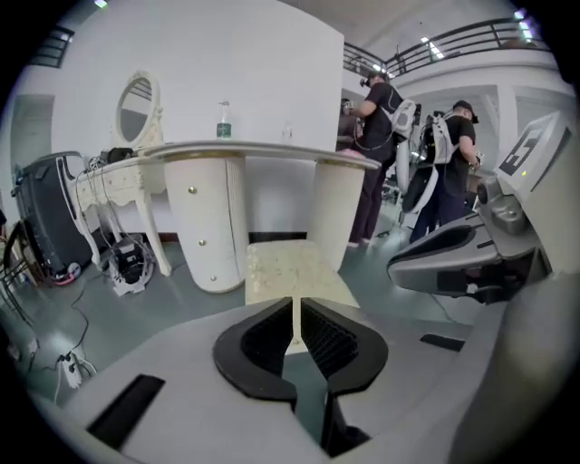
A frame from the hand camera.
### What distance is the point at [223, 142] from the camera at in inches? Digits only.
14.7

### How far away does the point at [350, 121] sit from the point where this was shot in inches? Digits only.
48.9

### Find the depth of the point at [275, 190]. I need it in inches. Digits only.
41.2

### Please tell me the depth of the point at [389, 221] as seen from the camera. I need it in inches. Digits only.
83.7

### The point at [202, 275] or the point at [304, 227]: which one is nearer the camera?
point at [202, 275]

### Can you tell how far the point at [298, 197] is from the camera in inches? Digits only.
43.6

